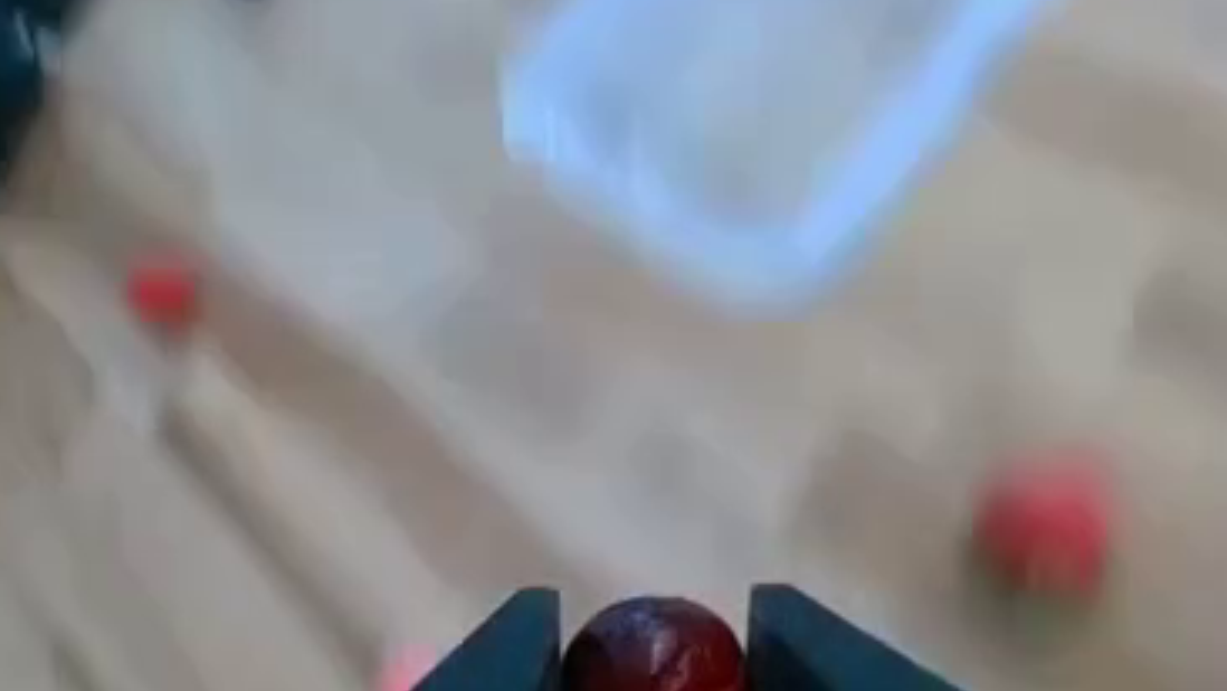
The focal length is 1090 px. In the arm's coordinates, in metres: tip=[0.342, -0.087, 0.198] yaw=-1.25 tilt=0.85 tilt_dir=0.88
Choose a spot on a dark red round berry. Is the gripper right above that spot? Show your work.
Dark red round berry: at (652, 679)
Spot straight below the gripper: (658, 637)
Error right in the picture ≈ 0.003 m
Error up in the picture ≈ -0.005 m
Picture right, in the arm's axes = (cos(yaw), sin(yaw)) = (cos(-1.25), sin(-1.25)) = (0.315, -0.949)
Picture up, in the arm's axes = (-sin(yaw), cos(yaw)) = (0.949, 0.315)
Move = error right * picture right + error up * picture up = 0.003 * (0.315, -0.949) + (-0.005) * (0.949, 0.315) = (-0.004, -0.004) m
Goal = tip + move = (0.342, -0.087) + (-0.004, -0.004) = (0.338, -0.091) m
Distance to move = sqrt((-0.004)^2 + (-0.004)^2) = 0.006 m
Lined up (within 0.02 m)? 0.006 < 0.02, so yes
